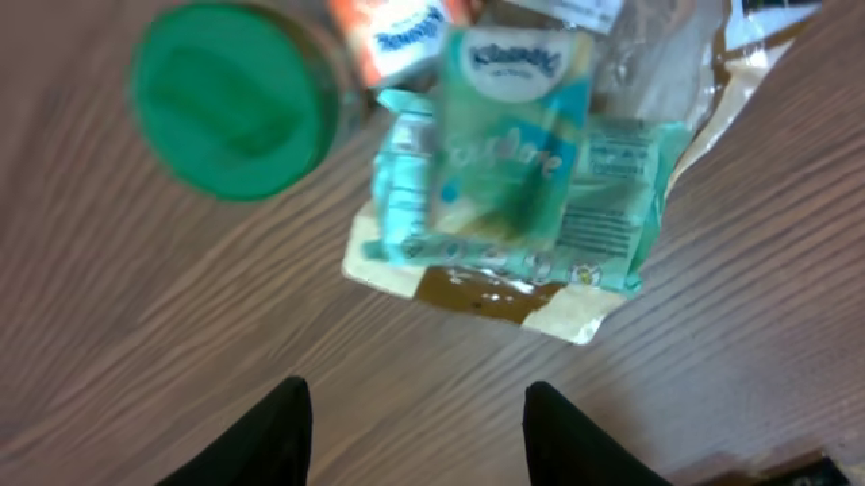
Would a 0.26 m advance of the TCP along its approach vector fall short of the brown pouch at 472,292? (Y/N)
N.
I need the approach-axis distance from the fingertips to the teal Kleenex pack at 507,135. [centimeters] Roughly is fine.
8 cm.
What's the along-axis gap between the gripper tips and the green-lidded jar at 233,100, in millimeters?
79 mm.
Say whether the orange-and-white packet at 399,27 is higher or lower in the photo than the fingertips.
Higher.
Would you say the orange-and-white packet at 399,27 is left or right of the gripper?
Left.
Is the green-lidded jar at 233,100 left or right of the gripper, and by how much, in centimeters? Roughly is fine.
7 cm to the left.
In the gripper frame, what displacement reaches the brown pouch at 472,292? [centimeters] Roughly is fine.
2 cm to the right; 6 cm down; 14 cm forward.
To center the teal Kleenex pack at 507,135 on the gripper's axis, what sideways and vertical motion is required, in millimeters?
27 mm to the right; 42 mm up.
